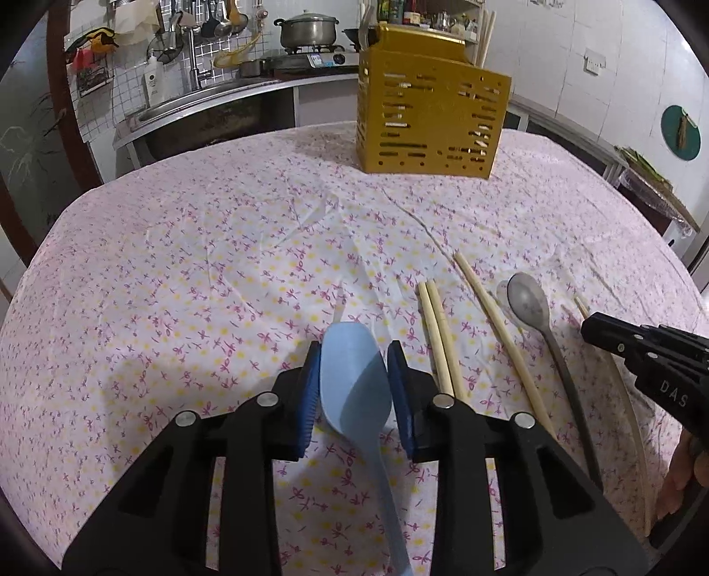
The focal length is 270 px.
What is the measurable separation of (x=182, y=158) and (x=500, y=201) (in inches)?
16.11

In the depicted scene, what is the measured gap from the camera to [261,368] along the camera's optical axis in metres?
0.13

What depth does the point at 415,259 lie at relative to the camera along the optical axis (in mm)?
181

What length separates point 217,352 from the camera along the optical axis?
0.434ft

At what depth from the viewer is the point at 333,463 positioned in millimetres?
101

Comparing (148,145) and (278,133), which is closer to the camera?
(278,133)

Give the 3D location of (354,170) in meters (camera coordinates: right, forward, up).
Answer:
(0.000, 0.263, 0.114)

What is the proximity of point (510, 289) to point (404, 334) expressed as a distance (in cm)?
7.8

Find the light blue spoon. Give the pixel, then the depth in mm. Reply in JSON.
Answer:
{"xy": [354, 385], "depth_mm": 112}

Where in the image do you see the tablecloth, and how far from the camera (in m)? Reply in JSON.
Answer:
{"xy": [199, 265], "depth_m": 0.172}

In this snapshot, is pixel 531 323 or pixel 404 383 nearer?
pixel 404 383

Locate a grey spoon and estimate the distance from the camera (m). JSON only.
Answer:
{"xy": [531, 310], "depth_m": 0.148}

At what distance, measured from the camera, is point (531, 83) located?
113.4 centimetres

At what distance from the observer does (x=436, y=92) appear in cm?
20.3

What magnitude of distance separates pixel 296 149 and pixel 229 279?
20.4cm

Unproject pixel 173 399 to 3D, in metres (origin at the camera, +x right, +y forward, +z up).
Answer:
(-0.095, 0.111, -0.062)

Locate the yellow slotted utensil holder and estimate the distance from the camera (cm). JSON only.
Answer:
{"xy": [432, 124], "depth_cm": 22.9}

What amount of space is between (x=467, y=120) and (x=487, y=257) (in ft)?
0.50

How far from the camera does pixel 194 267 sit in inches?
6.72

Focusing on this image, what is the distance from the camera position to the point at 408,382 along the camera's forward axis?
8.7cm

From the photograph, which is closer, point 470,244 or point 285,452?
point 285,452

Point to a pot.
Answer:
(309, 29)
